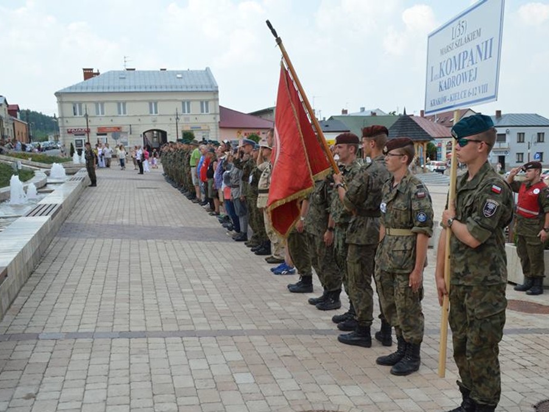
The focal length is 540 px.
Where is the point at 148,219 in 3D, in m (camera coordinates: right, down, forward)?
(-3.23, 0.35, 14.03)

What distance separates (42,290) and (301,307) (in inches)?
129

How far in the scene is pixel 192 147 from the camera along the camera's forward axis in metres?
18.7

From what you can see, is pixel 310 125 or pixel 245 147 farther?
pixel 245 147

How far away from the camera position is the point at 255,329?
5708mm

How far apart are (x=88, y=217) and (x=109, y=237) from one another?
3150mm

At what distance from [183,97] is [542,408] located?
61.9m

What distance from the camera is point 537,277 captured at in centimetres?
799

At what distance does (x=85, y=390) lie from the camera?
13.6ft

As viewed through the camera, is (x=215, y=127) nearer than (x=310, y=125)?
No

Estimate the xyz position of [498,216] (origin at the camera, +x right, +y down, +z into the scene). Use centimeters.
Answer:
(141, 7, 336)

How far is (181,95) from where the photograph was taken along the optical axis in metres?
63.0

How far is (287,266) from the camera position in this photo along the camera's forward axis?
8.52 meters

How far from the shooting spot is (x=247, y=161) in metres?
10.1

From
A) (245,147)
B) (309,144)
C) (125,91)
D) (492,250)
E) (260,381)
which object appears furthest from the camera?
(125,91)

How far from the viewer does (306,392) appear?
165 inches

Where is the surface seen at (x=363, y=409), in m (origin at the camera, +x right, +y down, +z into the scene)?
(0.65, 1.49, 3.92)

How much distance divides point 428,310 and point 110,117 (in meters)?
59.9

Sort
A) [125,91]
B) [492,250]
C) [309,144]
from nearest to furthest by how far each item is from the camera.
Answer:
[492,250] < [309,144] < [125,91]

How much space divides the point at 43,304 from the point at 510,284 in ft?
22.5

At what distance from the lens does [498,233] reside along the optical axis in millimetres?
3531

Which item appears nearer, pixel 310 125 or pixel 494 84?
pixel 494 84

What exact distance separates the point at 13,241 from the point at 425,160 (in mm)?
49040
